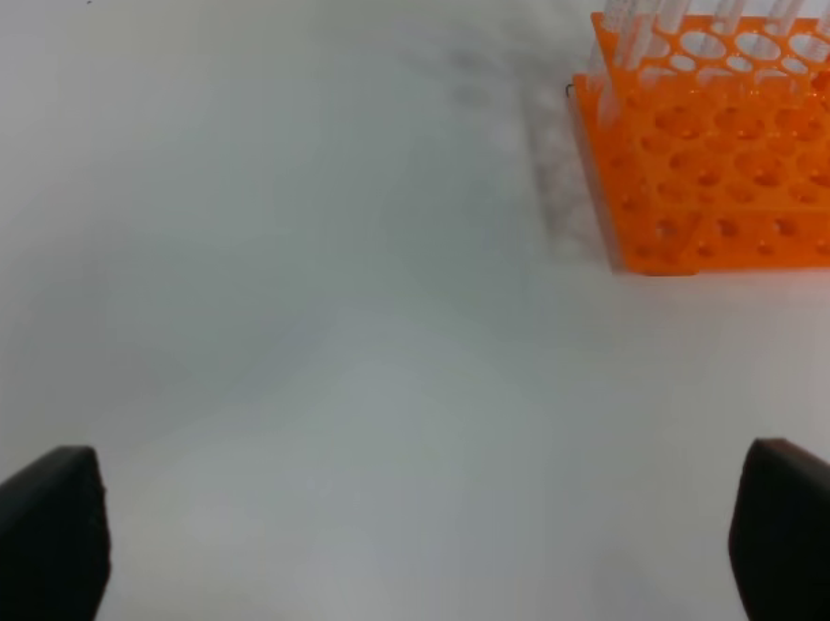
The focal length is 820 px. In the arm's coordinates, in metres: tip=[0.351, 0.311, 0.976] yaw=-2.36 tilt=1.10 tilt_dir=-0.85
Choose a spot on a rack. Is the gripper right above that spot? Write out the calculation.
Rack: at (709, 173)
Going straight down, the gripper lands: below the image
Error right in the image: about 0.178 m
Error up in the image: about 0.270 m
Image right, in the arm's axes = (cos(yaw), sin(yaw)) = (cos(-2.36), sin(-2.36)) = (-0.710, -0.704)
Image up, in the arm's axes = (-sin(yaw), cos(yaw)) = (0.704, -0.710)
Move = error right * image right + error up * image up = 0.178 * (-0.710, -0.704) + 0.270 * (0.704, -0.710) = (0.064, -0.317) m
Target = tip + move = (0.351, 0.311) + (0.064, -0.317) = (0.415, -0.006) m
Length of the move = sqrt(0.064^2 + (-0.317)^2) = 0.323 m
Lined up (within 0.02 m)? 0.323 >= 0.02, so no
